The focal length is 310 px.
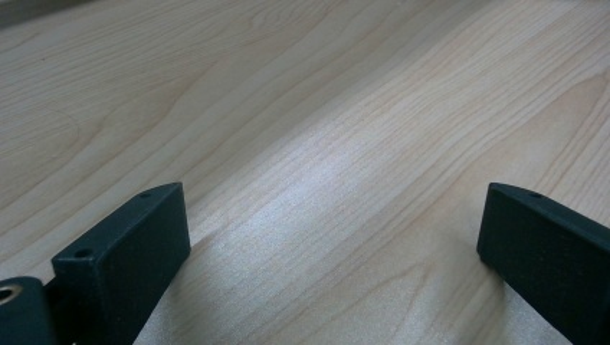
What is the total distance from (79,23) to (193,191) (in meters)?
0.194

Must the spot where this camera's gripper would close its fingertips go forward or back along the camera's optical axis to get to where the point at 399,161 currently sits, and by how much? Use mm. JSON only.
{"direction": "forward", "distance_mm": 37}

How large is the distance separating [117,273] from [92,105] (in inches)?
5.89

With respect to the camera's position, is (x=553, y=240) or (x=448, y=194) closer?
(x=553, y=240)

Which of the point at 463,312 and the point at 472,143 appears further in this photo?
the point at 472,143

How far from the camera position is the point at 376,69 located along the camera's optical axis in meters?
0.196

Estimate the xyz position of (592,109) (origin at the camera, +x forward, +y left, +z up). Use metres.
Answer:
(0.170, -0.158, 0.035)

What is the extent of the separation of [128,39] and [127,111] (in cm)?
8.1

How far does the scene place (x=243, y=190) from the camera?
0.456ft

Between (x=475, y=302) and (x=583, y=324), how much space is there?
0.149ft

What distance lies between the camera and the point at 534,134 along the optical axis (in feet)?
0.525

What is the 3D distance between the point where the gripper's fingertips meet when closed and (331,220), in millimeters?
22

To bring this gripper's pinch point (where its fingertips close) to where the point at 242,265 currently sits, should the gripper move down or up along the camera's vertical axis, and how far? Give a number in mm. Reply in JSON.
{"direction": "down", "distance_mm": 28}

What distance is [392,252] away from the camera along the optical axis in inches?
4.90

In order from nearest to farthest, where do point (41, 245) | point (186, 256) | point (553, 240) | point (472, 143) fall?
point (553, 240) < point (186, 256) < point (41, 245) < point (472, 143)

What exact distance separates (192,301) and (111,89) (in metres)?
0.151

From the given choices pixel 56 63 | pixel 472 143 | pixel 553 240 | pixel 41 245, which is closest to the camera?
pixel 553 240

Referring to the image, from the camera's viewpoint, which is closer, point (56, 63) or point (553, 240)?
point (553, 240)

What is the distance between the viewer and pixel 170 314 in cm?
8.9

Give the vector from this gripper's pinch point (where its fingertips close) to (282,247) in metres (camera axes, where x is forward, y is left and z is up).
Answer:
(0.010, 0.018, -0.022)

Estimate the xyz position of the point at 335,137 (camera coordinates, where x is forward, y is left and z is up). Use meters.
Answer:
(0.160, -0.016, 0.018)

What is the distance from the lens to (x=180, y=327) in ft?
0.287

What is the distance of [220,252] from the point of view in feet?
0.408

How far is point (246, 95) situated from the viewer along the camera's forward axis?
0.179 m

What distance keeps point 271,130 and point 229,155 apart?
26 millimetres

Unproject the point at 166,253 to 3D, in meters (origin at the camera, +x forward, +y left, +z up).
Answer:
(0.087, 0.039, -0.022)

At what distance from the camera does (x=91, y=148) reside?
0.511ft
